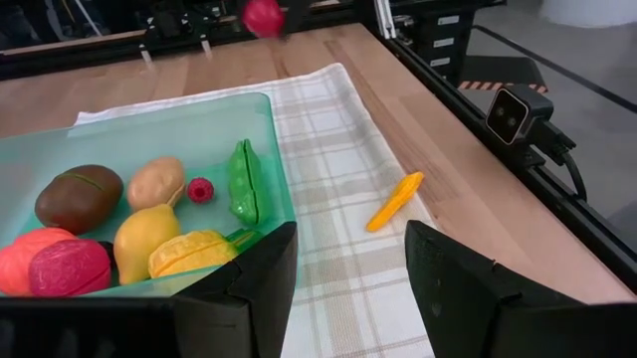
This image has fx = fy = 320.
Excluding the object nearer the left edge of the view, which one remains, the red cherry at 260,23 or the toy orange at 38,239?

The red cherry

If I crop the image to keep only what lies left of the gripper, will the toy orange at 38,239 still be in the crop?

Yes

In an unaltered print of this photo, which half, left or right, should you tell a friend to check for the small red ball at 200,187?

Left

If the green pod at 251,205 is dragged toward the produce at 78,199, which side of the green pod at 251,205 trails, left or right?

Right

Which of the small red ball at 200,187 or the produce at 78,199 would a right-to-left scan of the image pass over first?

The small red ball

